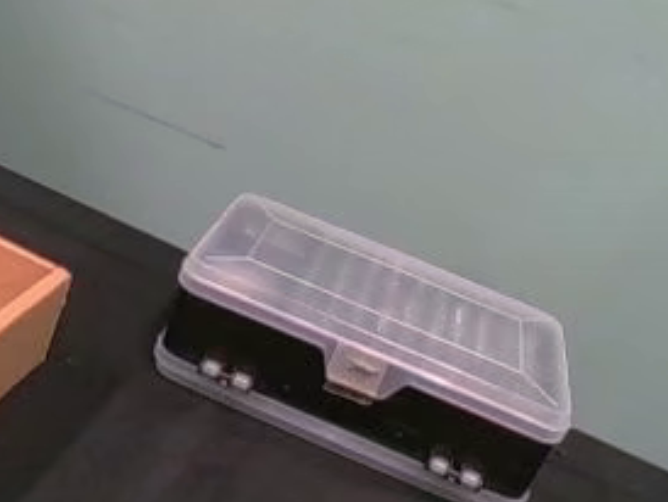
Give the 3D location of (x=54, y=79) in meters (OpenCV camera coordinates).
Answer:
(-0.226, -0.139, 0.757)

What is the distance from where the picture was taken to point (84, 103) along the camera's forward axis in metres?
0.758

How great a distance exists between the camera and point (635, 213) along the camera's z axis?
685mm

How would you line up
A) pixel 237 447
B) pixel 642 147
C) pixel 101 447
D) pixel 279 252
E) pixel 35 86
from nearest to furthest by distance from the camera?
pixel 101 447, pixel 237 447, pixel 279 252, pixel 642 147, pixel 35 86

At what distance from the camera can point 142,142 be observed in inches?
29.84

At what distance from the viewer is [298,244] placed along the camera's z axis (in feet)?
1.343

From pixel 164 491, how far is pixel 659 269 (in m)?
0.474

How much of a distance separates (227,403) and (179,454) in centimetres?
3.7

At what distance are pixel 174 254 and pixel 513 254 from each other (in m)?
0.327

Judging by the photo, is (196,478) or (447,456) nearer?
(196,478)

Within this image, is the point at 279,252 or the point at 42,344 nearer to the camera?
the point at 42,344

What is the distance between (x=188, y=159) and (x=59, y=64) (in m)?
0.130

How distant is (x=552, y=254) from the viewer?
71.0 cm

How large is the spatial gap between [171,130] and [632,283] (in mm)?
359

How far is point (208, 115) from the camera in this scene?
736 millimetres

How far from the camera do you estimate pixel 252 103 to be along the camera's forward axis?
28.53 inches

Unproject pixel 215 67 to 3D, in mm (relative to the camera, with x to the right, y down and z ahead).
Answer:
(-90, -139, 721)

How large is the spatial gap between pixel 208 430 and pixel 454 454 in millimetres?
94

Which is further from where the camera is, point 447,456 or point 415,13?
point 415,13

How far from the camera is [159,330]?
1.323 ft

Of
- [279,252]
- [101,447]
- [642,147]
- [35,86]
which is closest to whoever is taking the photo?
[101,447]

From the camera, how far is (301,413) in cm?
37.3

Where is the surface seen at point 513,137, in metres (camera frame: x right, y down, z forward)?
(0.123, -0.079, 0.686)
